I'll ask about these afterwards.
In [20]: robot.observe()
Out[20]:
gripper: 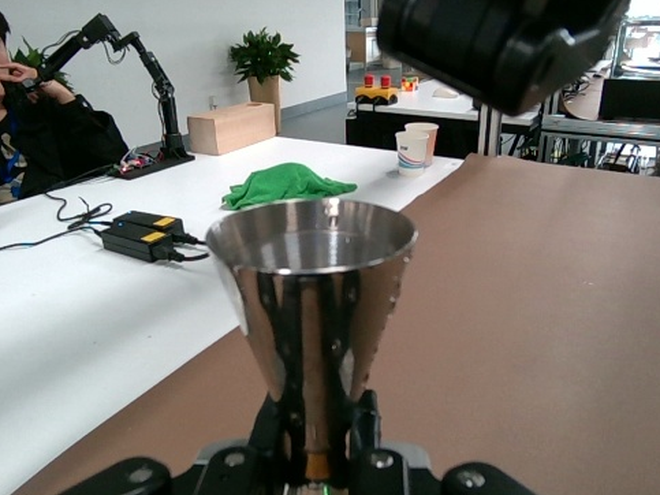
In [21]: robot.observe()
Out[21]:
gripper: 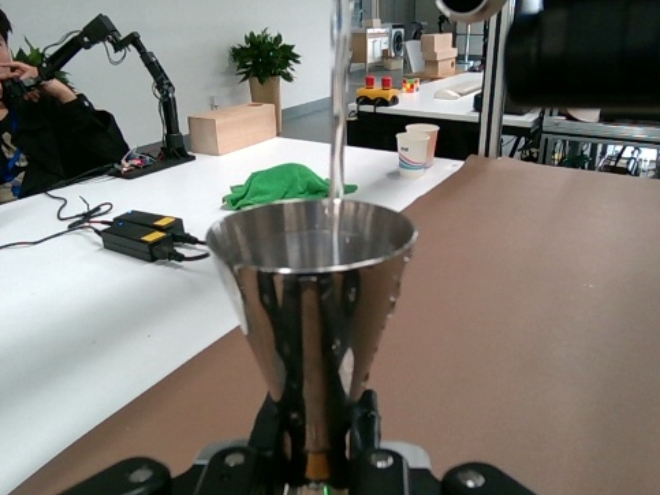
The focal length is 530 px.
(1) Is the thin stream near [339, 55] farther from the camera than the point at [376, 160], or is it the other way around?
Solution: point at [376, 160]
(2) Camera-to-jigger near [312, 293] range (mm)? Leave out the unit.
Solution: 107
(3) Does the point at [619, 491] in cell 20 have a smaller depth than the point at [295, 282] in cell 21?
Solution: Nope
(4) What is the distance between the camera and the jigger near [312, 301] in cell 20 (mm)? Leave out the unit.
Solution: 105
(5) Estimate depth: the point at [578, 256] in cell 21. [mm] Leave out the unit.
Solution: 727
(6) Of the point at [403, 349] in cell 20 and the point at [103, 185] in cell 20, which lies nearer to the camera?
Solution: point at [403, 349] in cell 20
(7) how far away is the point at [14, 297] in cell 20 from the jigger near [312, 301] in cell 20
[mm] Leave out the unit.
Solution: 705
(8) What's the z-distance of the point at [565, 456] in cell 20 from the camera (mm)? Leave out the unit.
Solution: 404
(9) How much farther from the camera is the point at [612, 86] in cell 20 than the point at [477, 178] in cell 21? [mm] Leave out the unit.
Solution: 485
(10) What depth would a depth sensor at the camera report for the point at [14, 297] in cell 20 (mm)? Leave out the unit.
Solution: 685
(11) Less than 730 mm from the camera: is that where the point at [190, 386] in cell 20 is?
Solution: Yep
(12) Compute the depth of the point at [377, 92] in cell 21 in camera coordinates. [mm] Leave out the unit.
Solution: 1987
